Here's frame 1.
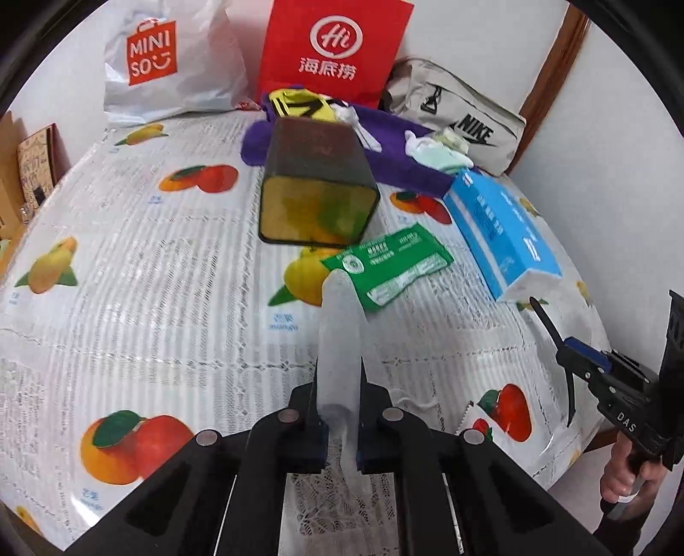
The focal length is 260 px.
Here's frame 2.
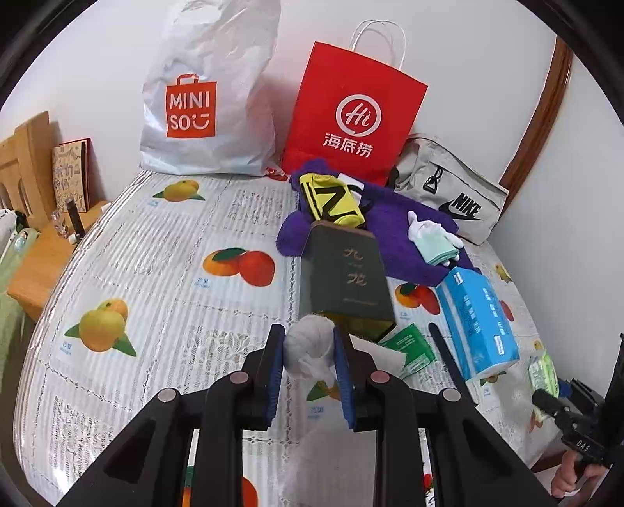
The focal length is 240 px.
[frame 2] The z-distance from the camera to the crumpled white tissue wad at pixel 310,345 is 10.7 cm.
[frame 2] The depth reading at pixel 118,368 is 15.0 cm.
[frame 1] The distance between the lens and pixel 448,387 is 16.4 cm.
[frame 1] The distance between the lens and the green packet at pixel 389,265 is 20.8 cm.
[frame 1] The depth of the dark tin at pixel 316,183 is 15.5 cm.
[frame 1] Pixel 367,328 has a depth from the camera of 17.2 cm.
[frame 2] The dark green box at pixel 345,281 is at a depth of 21.0 cm.
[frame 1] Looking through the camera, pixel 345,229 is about 19.3 cm away.
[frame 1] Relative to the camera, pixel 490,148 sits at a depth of 42.9 cm.
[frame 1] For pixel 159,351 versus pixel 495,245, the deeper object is pixel 495,245.
